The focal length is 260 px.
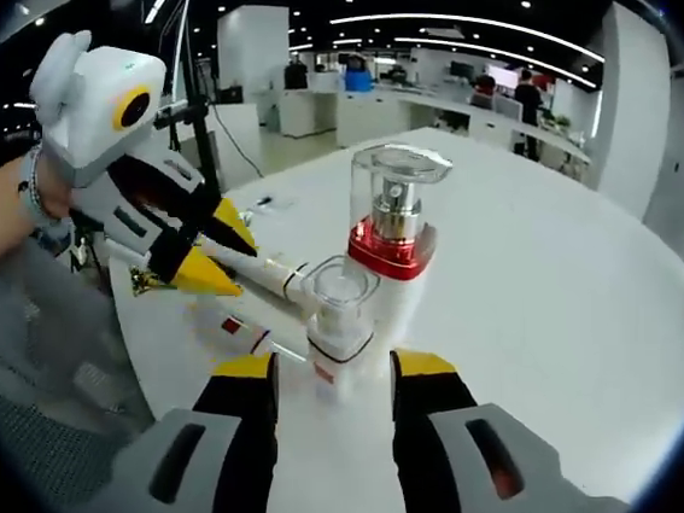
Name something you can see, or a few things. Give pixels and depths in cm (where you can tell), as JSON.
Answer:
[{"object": "tall red-collared bottle", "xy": [390, 240], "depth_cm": 10.9}, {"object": "white desk", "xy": [573, 270]}, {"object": "white tube", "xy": [262, 273], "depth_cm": 24.8}, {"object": "short clear-capped bottle", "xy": [340, 319]}]

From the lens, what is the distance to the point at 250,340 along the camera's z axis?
182 millimetres

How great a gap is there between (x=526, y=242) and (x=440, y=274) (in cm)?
19.4

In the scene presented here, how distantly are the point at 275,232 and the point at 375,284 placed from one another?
0.263m

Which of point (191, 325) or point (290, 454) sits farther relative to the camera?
point (191, 325)

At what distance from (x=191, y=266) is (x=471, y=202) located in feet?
1.496

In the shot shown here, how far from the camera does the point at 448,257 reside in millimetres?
305

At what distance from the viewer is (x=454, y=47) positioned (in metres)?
3.324

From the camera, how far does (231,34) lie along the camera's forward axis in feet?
8.684

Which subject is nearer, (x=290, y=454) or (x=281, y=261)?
(x=290, y=454)

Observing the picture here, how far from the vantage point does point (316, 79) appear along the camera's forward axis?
106.57 inches

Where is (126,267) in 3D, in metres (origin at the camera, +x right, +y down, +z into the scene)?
(-0.315, 0.022, 0.275)

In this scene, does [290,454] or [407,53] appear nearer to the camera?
[290,454]

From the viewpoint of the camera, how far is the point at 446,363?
8.8cm

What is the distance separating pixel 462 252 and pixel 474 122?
6.923ft

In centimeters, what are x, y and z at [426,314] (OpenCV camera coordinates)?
(8.3, 5.8, 23.9)

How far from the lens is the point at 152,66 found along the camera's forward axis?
7.5cm

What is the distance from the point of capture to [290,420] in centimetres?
15.9
